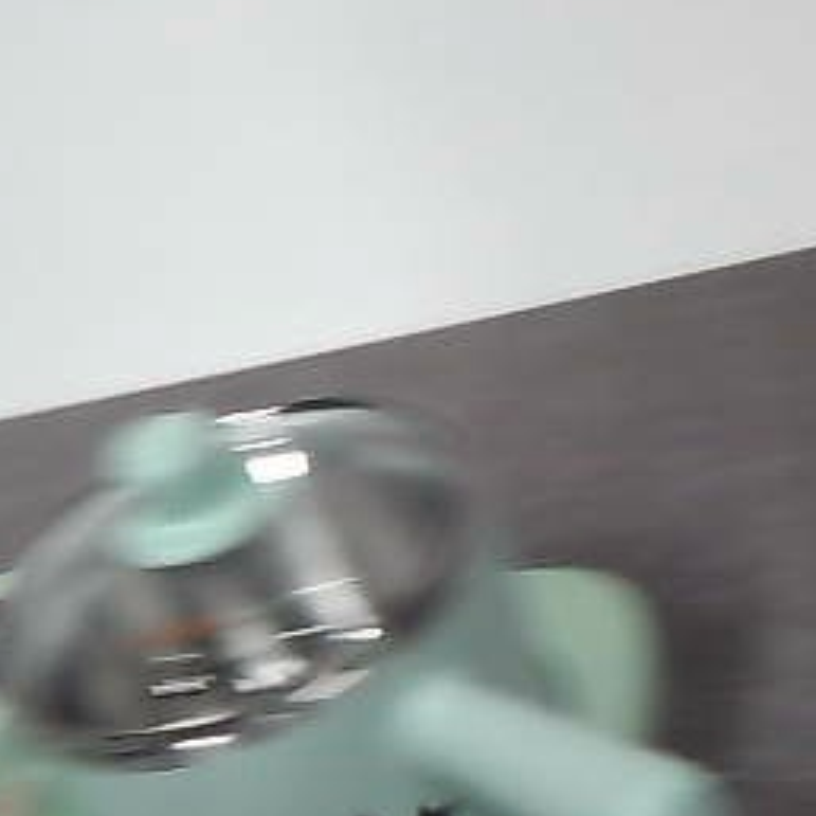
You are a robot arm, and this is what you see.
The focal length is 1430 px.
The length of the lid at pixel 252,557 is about 0.15 m.
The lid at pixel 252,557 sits 0.41 m from the camera.
